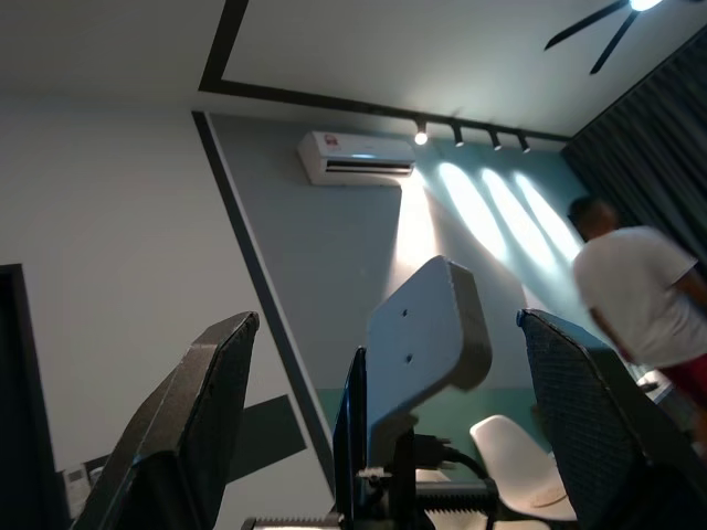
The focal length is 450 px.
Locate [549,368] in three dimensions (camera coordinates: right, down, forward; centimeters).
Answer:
(4.1, 2.3, 9.3)

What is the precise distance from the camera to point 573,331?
8.8 cm

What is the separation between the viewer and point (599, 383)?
76 mm

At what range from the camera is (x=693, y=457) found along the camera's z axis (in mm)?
64

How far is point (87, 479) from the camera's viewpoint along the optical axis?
1.011m

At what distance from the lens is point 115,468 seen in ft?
0.211

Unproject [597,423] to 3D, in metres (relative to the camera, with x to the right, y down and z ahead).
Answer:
(0.041, 0.028, 0.075)

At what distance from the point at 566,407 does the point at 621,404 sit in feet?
0.051

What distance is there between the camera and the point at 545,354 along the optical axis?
0.096 meters

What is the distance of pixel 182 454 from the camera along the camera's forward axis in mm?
67

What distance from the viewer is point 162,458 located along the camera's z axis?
2.58 inches

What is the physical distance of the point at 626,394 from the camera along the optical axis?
0.073 metres

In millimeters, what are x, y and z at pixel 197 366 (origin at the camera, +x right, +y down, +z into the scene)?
(-28, 19, 80)
